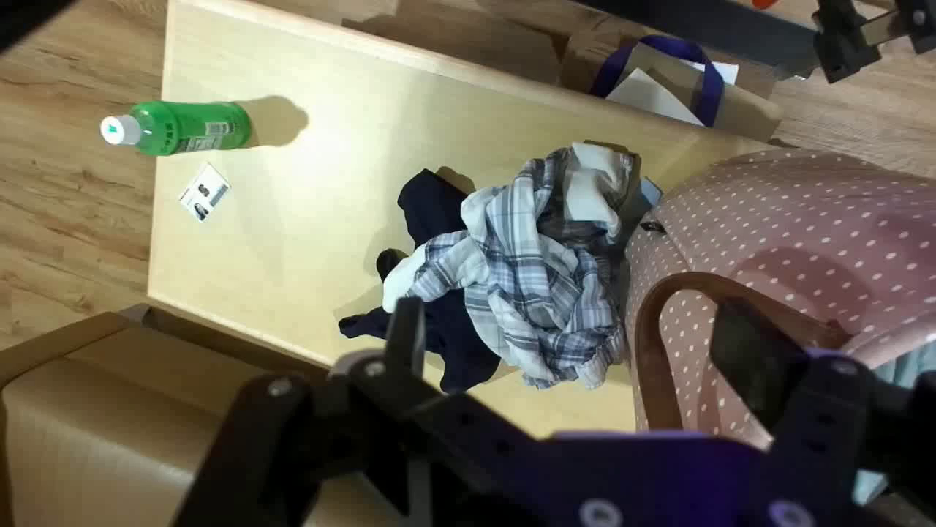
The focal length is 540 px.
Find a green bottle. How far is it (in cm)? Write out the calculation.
Pixel: (170, 129)
Endpoints: (101, 128), (251, 128)
Apparent span = 251 - 101 = 150 px
Real span ≈ 19.2 cm
Depth = focal length * real span / apparent span = 540 * 19.2 / 150 = 69.1 cm
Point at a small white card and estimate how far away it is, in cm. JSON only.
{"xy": [209, 187], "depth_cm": 82.5}
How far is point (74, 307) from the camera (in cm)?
153.8
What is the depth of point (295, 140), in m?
0.771
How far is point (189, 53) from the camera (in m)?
0.777
